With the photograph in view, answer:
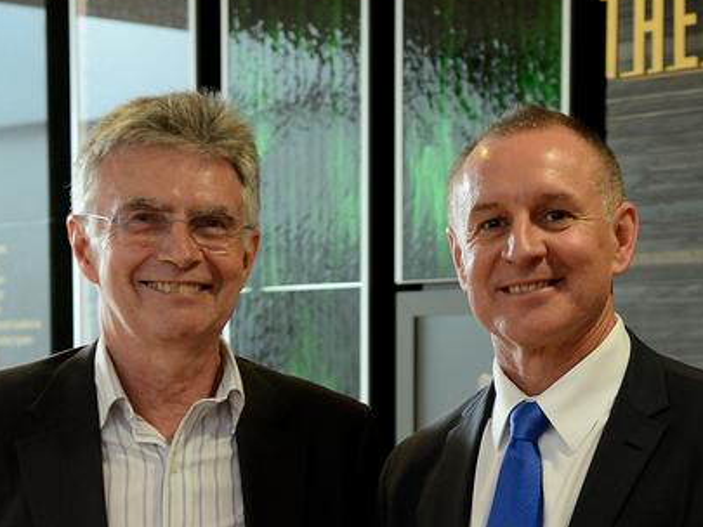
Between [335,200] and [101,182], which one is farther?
[335,200]

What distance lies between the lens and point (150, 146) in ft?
7.17

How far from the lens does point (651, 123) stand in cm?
381

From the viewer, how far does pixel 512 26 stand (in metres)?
4.41

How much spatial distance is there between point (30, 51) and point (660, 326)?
3.06 metres

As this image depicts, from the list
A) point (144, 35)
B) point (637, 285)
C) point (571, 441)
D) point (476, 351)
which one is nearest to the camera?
point (571, 441)

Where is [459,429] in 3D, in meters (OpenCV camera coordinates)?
(0.15, 0.23, 2.22)

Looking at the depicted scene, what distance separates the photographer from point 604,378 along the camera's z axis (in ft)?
6.68

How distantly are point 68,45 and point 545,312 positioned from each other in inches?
165

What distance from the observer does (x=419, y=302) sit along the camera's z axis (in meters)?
4.72

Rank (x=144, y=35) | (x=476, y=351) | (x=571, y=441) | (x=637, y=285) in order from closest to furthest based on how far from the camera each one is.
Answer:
(x=571, y=441) → (x=637, y=285) → (x=476, y=351) → (x=144, y=35)

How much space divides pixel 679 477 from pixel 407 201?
2852 millimetres

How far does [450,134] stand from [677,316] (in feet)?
3.63

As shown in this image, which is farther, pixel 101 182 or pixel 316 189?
pixel 316 189

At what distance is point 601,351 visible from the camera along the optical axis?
2.04 meters

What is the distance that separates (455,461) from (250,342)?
123 inches

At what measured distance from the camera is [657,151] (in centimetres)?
379

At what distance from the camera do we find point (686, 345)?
373cm

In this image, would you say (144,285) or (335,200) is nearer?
(144,285)

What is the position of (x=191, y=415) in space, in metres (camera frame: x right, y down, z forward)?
(-0.23, 0.22, 2.25)

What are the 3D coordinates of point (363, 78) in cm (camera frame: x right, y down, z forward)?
(4, -57, 485)

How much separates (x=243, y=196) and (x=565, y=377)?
53cm

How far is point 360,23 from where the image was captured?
4.86 meters
